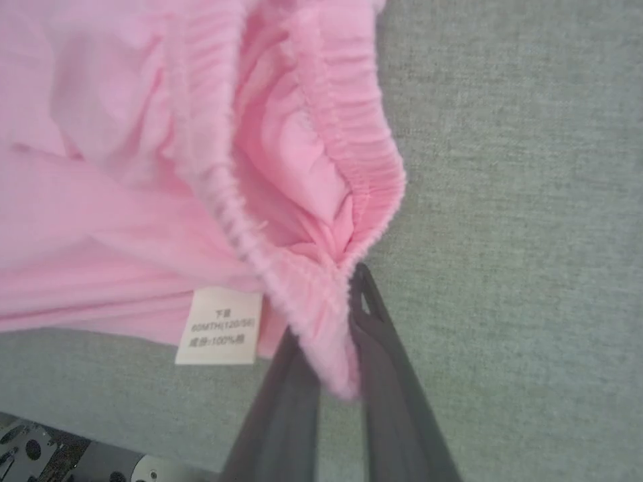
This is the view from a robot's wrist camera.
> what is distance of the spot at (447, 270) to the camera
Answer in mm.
Close to 107 millimeters.
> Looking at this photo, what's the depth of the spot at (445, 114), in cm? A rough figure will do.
Estimated at 10 centimeters.
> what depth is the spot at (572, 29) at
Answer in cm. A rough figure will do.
I'd say 9 centimeters.
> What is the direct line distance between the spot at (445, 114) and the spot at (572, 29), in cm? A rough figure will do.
They're about 4 centimeters apart.
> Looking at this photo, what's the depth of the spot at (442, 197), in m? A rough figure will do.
Depth: 0.10 meters.
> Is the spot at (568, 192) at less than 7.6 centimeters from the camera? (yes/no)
no
